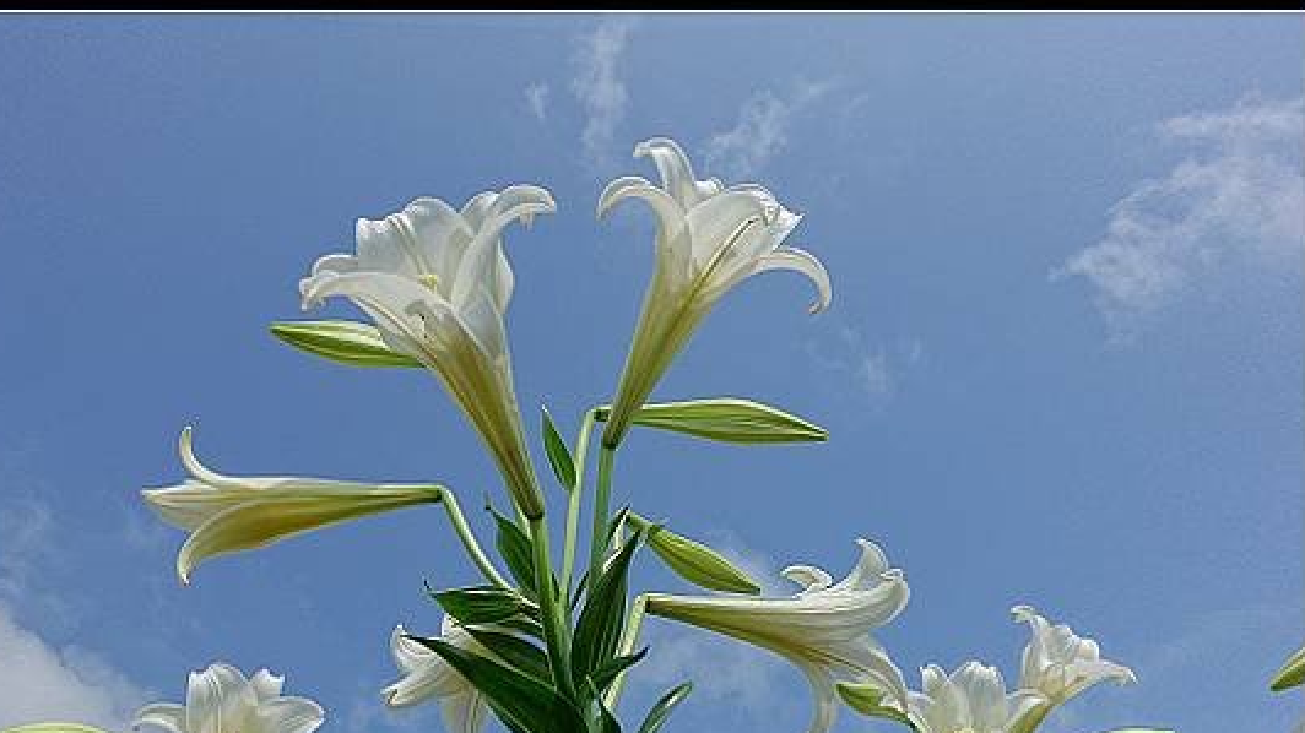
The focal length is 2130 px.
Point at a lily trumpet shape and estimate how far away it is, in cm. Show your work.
Pixel: (447, 307)
Opposite edges: (403, 209), (540, 516)
Apparent size = sqrt((540 - 403)**2 + (516 - 209)**2) = 336 px
Real size ~ 15.8 cm
Distance from the camera = focal length * real size / apparent size = 2130 * 15.8 / 336 = 100.2 cm
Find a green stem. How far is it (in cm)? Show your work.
Pixel: (577, 496)
Opposite edges: (565, 592), (589, 410)
Apparent size = sqrt((589 - 565)**2 + (592 - 410)**2) = 184 px
Real size ~ 8.8 cm
Distance from the camera = focal length * real size / apparent size = 2130 * 8.8 / 184 = 101.9 cm
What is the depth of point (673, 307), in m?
1.071
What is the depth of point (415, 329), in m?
1.001
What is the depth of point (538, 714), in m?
0.926
